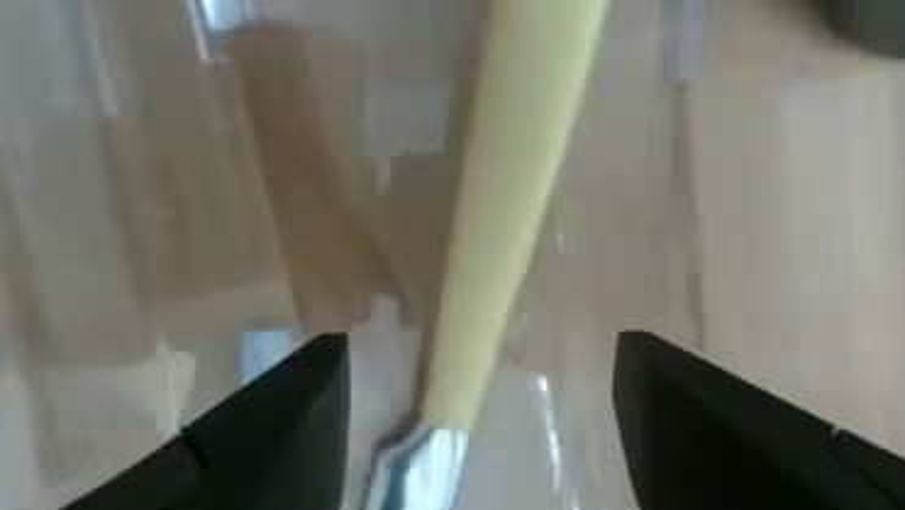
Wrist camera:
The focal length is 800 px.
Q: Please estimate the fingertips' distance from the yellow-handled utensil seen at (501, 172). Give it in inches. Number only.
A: 2
